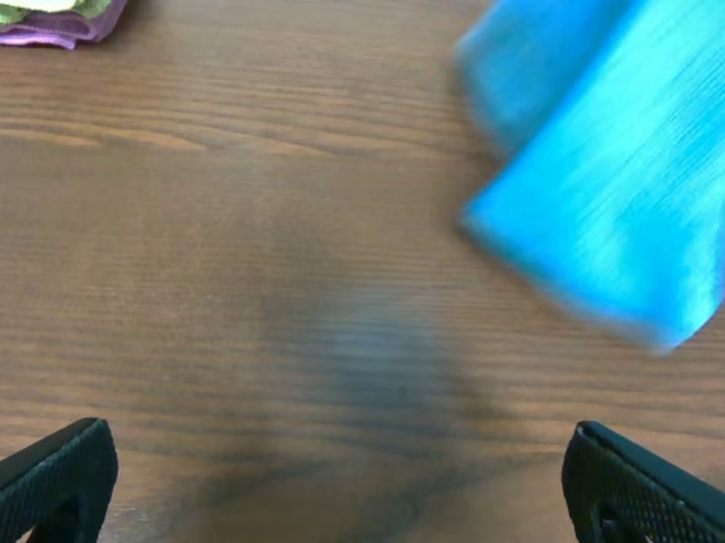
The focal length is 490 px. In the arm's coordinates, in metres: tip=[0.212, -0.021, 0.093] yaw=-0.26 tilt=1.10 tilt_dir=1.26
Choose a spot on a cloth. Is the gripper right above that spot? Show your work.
Cloth: pixel (46, 29)
Spot straight below the gripper: (303, 534)
Error right in the picture ≈ -0.185 m
Error up in the picture ≈ 0.291 m
Picture right, in the arm's axes = (cos(yaw), sin(yaw)) = (cos(-0.26), sin(-0.26)) = (0.966, -0.257)
Picture up, in the arm's axes = (-sin(yaw), cos(yaw)) = (0.257, 0.966)
Move = error right × picture right + error up × picture up = -0.185 × (0.966, -0.257) + 0.291 × (0.257, 0.966) = (-0.104, 0.329) m
Target = tip + move = (0.212, -0.021) + (-0.104, 0.329) = (0.108, 0.308) m
Length of the move = √((-0.104)² + 0.329²) = 0.345 m
Lined up (within 0.02 m)? 0.345 ≥ 0.02, so no
